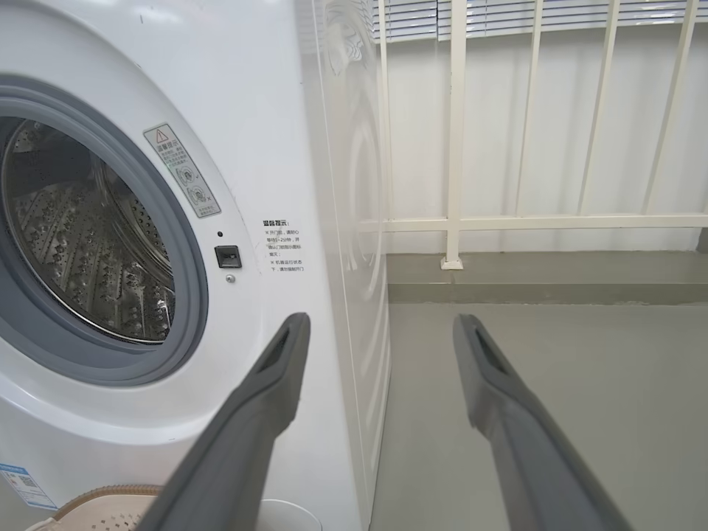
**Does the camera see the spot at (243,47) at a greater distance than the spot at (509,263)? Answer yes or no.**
No

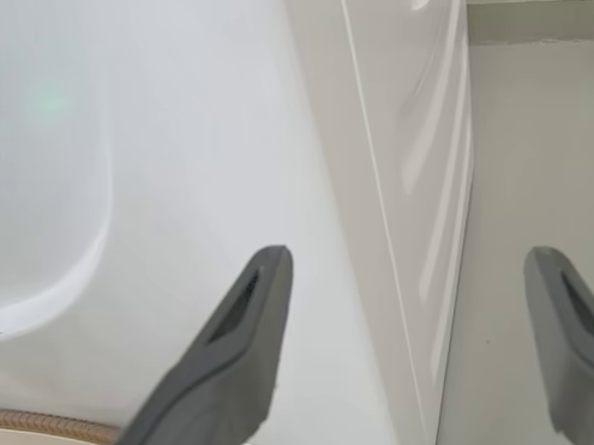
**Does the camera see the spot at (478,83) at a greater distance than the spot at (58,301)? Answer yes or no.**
Yes

